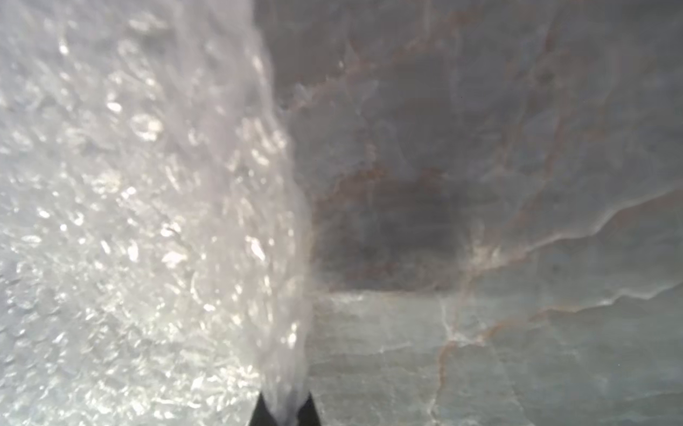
camera to the surface at (657,265) distance pls
[centimetres] Leave out the unit.

10.4

camera to the surface at (587,106) distance pls
[centimetres] Leave out the unit.

9.0

camera to the surface at (472,92) distance pls
[centimetres] Leave out the unit.

9.1

camera to the surface at (623,359) distance pls
[centimetres] Leave out the unit.

11.6

